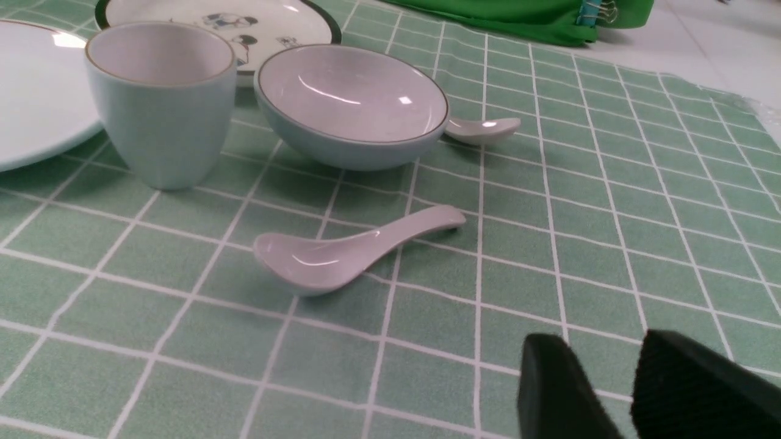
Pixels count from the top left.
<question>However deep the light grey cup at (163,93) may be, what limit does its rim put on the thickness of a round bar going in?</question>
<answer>~6.6 centimeters</answer>
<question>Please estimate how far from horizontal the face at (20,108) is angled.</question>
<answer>~0 degrees</answer>
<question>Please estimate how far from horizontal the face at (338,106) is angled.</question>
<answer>~21 degrees</answer>
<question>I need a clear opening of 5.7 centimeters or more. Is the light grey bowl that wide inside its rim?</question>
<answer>Yes</answer>
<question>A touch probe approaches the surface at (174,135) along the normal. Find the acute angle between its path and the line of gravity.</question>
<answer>~77 degrees</answer>
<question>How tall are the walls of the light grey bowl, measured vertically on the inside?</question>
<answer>~3.6 centimeters</answer>
